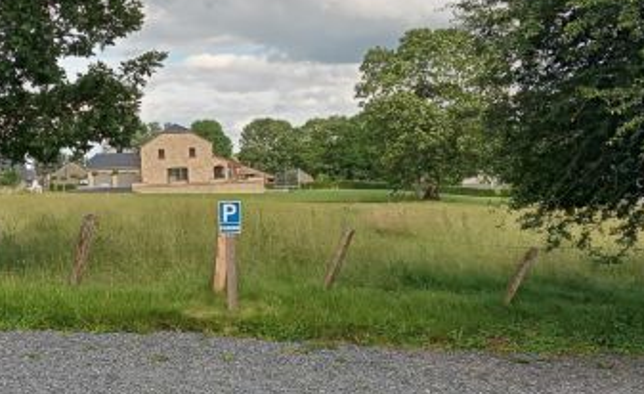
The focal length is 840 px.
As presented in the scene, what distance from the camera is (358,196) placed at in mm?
69961

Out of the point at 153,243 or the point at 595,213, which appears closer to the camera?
the point at 595,213

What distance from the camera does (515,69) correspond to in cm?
989

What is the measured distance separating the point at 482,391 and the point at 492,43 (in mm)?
4231

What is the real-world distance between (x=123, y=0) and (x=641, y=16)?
28.6 ft

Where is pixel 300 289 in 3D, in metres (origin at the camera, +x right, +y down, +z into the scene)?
(-0.27, 1.16, 10.44)

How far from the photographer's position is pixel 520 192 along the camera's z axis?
1091 cm

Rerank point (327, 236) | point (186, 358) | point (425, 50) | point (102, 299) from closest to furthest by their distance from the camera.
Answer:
point (186, 358) → point (102, 299) → point (327, 236) → point (425, 50)

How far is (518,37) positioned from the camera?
29.2 ft

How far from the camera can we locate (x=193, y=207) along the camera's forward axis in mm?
18978

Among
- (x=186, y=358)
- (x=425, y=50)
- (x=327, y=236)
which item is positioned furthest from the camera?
(x=425, y=50)

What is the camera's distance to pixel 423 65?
5590cm

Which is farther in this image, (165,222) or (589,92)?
(165,222)

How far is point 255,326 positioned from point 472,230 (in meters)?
10.6

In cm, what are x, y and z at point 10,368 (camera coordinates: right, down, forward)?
(-280, 154, 734)

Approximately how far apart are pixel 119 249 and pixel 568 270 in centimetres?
727

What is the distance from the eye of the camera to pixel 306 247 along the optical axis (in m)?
14.1

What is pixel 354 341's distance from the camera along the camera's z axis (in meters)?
9.09

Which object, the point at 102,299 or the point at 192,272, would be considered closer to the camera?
the point at 102,299

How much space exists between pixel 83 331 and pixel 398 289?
434 centimetres

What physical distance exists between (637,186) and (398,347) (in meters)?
3.37

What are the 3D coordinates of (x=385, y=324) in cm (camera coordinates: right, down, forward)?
(69, 142, 935)

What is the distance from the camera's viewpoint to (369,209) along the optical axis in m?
29.3
